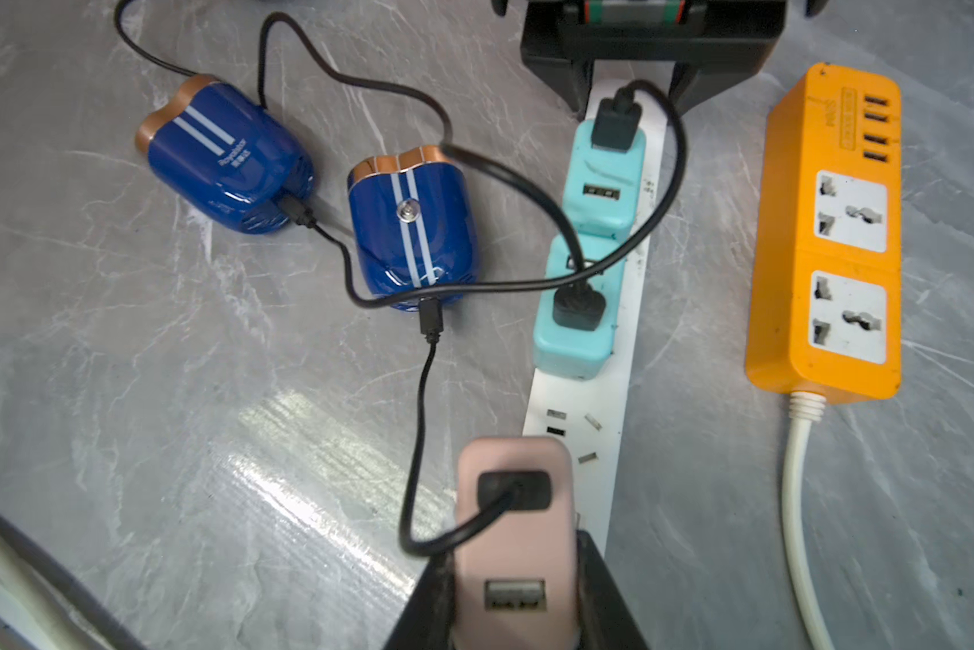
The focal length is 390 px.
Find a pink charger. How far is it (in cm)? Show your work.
Position in the image: (517, 563)
Opposite edges: (456, 549), (575, 549)
Span in pixels = 575 − 456 = 119 px
Real span ≈ 2.5 cm
Distance = focal length × real span ÷ span in pixels = 390 × 2.5 ÷ 119 = 8.2 cm
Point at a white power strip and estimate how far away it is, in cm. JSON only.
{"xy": [579, 408], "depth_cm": 16.6}
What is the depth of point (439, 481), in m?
0.179
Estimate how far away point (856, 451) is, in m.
0.188
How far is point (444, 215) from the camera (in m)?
0.172
